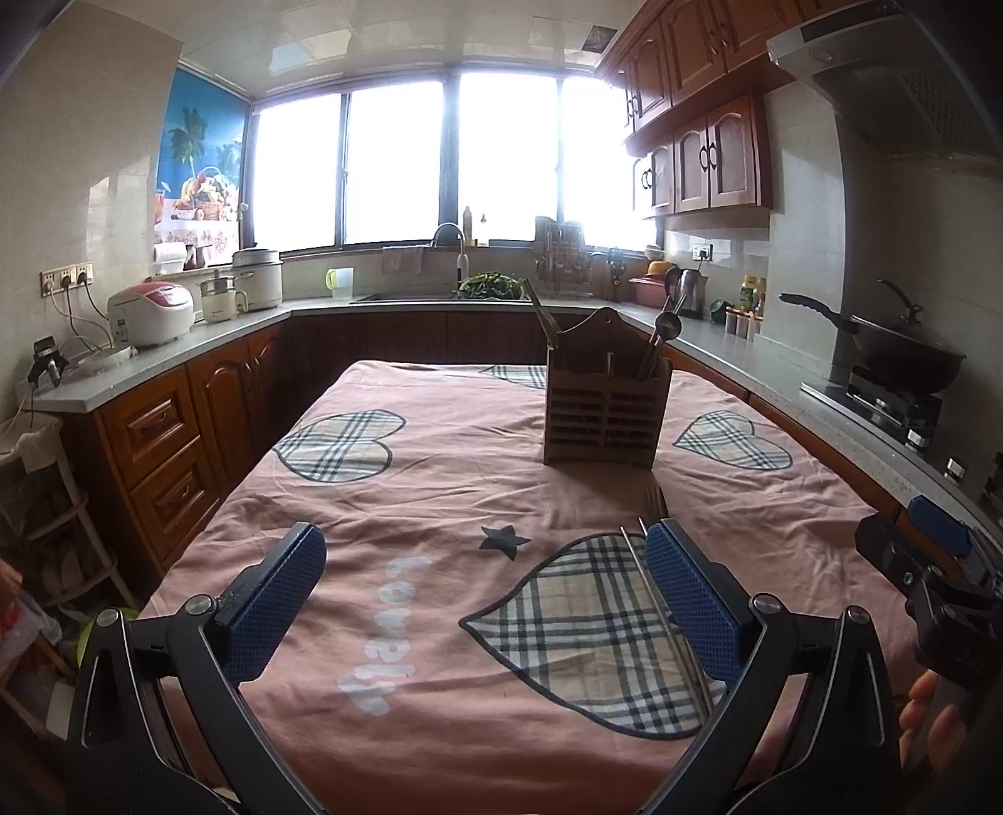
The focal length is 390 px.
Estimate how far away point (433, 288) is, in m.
2.014
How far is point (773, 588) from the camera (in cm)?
24.4
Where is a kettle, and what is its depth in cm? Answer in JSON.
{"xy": [691, 287], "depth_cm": 150.4}
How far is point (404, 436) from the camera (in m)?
0.514
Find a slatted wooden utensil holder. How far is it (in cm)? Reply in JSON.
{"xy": [603, 414], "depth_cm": 43.6}
